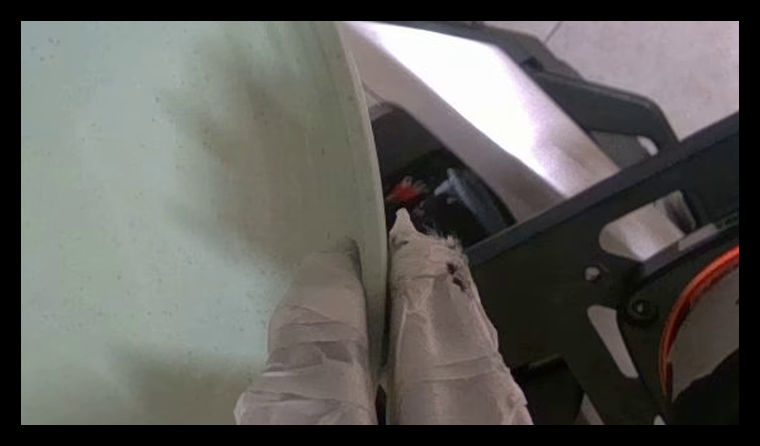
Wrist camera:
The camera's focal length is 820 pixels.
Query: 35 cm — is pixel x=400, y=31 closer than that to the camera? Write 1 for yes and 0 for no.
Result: 0
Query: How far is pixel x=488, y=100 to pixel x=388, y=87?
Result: The distance separating pixel x=488, y=100 and pixel x=388, y=87 is roughly 8.0 cm.
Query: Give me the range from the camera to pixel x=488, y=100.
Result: The camera is separated from pixel x=488, y=100 by 67.0 cm.
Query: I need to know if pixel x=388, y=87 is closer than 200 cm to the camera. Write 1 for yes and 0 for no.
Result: 1
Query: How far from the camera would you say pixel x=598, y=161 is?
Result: From the lens, pixel x=598, y=161 is about 67.5 cm away.
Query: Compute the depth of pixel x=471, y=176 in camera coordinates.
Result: The scene depth at pixel x=471, y=176 is 75.4 cm.
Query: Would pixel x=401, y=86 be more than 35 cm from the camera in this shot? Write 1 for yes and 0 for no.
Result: 1
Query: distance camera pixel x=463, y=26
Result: The depth of pixel x=463, y=26 is 67.9 cm.
